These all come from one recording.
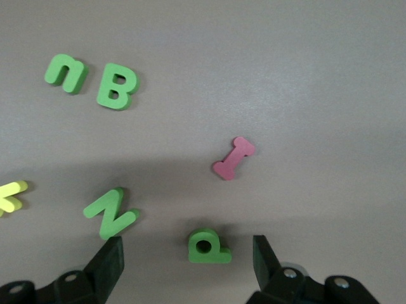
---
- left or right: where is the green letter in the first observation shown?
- Left.
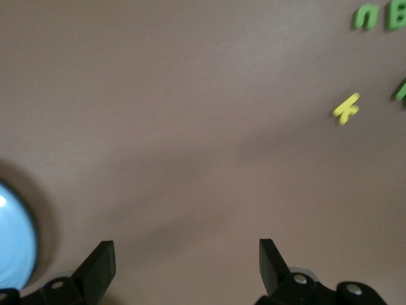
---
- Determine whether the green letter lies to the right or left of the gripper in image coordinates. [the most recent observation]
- Right.
